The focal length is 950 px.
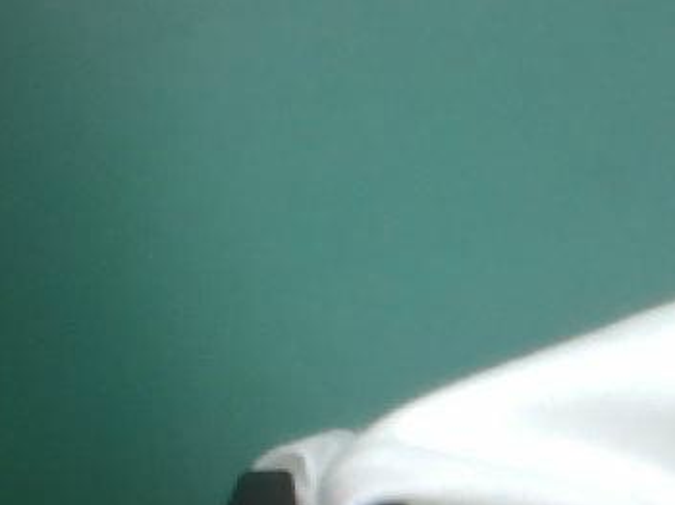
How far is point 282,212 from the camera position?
0.246m

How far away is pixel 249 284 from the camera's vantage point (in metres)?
0.237

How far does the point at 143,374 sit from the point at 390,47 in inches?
4.50

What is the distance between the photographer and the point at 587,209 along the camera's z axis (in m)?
0.247

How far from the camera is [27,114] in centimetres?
25.8

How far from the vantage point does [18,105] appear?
259mm

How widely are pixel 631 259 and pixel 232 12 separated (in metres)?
0.129

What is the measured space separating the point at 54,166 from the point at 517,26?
0.437 feet

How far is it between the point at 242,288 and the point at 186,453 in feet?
0.143

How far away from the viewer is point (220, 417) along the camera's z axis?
22.2 centimetres

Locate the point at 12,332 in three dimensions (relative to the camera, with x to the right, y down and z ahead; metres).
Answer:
(-0.079, 0.020, 0.230)

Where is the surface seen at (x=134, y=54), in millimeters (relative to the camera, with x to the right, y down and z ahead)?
(-57, -55, 267)

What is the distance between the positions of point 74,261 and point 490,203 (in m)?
0.107

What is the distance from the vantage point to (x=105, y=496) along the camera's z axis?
21.4 centimetres

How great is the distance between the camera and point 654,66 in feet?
0.876

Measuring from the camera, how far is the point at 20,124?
10.09 inches

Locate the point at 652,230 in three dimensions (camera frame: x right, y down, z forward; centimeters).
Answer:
(8.0, -0.6, 24.5)

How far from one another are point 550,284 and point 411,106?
6.2 cm
